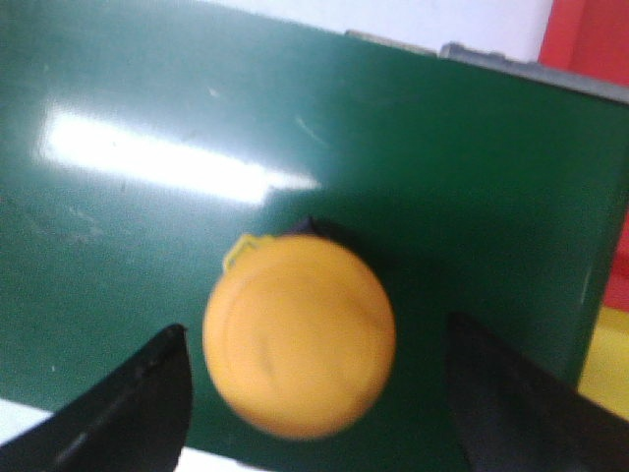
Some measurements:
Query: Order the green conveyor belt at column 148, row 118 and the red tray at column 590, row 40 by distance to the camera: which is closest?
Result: Pretty sure it's the green conveyor belt.
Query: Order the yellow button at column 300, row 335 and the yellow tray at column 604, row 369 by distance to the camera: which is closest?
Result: Pretty sure it's the yellow button.
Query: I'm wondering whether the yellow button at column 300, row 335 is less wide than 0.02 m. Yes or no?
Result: No.
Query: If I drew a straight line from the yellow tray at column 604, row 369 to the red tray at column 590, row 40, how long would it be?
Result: Close to 156 mm.
